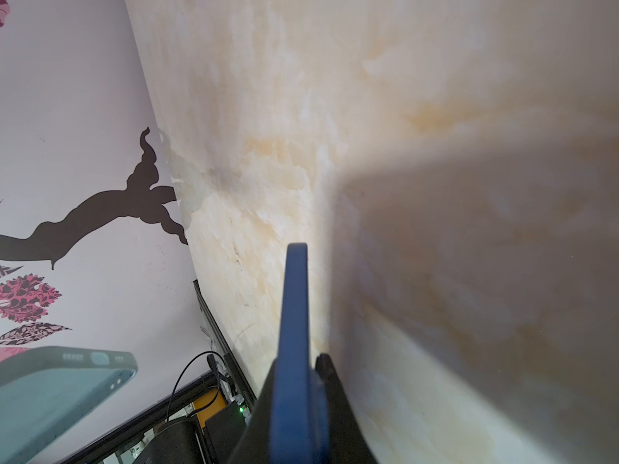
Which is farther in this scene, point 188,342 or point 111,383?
point 188,342

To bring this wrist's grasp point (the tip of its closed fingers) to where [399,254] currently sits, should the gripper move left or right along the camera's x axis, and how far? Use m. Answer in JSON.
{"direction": "right", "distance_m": 0.034}

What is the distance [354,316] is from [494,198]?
76 millimetres

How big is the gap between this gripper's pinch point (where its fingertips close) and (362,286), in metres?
0.038

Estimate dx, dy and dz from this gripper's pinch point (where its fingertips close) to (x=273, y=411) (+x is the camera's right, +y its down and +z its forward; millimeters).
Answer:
(-3, -13, -44)

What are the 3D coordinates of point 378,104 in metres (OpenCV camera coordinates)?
(0.021, -0.036, 0.077)

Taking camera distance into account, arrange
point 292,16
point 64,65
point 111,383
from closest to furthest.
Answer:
point 292,16
point 111,383
point 64,65

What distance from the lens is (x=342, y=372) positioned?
0.145 m

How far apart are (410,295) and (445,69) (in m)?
0.063

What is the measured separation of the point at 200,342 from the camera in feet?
2.284

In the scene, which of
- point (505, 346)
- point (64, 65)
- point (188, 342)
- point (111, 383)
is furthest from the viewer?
point (188, 342)

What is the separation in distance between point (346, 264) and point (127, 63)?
1.704ft

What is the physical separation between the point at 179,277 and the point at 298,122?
59.0 centimetres

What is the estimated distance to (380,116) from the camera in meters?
0.078

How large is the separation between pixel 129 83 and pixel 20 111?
153mm

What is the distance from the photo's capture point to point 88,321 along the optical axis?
51.3 cm

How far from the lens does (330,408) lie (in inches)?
2.72

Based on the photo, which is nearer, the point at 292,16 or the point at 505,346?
the point at 505,346

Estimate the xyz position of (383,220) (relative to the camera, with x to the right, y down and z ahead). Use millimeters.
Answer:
(25, -4, 89)

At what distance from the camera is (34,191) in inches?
15.85

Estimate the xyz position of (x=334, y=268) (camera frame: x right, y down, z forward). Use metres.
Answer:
(0.011, 0.015, 0.121)

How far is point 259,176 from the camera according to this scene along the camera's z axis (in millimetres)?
159

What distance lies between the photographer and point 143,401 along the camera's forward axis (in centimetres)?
64.9

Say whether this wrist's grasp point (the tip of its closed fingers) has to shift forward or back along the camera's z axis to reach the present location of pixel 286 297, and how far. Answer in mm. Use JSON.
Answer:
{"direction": "back", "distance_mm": 22}

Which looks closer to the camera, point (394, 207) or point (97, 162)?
point (394, 207)

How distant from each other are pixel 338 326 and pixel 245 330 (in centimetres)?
20.9

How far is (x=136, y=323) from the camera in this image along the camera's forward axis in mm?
573
